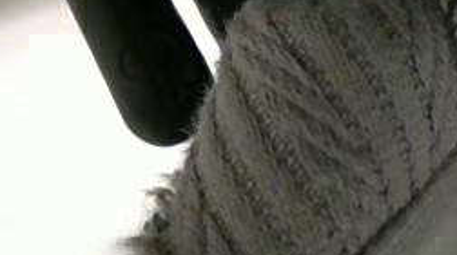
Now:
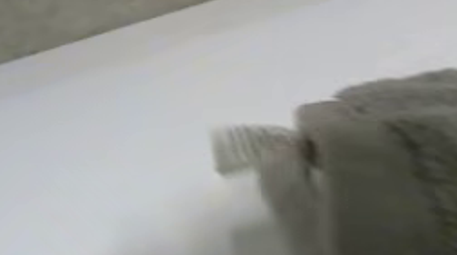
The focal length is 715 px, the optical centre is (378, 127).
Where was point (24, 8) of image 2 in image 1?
out of view
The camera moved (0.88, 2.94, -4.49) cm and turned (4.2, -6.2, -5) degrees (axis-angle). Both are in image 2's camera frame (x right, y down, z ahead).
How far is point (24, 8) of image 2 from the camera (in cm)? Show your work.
In image 1: out of view, so can't triangulate
Estimated depth ≈ 63.3 cm
